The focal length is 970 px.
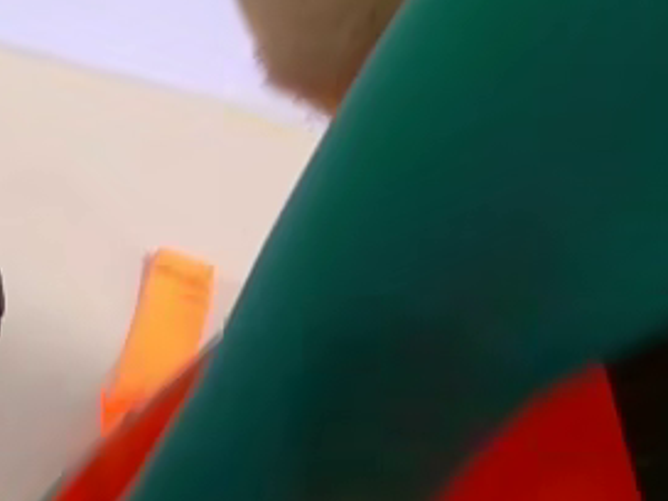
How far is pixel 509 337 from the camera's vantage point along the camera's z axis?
7.7cm

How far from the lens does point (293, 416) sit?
3.13 inches

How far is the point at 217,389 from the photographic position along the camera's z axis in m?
0.081

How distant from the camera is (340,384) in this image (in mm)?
76

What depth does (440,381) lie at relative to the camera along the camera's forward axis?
77 millimetres

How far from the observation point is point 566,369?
0.269 ft

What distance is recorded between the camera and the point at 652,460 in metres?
0.096

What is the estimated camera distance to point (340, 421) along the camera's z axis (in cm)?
7.8
